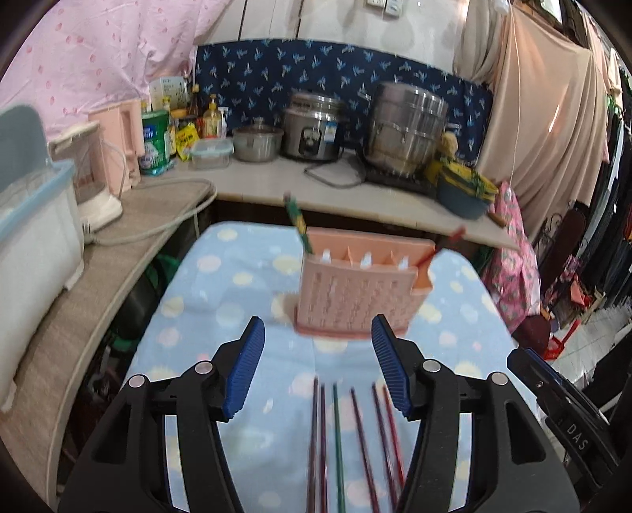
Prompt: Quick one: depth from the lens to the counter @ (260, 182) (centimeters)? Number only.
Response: 67.3

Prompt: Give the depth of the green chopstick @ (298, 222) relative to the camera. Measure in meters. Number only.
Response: 0.226

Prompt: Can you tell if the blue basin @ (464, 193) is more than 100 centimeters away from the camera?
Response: No.

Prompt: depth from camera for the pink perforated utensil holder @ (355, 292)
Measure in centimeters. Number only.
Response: 29.1

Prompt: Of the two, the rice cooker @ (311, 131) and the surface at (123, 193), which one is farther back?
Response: rice cooker @ (311, 131)

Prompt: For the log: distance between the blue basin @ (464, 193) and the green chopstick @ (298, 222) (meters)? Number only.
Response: 0.696

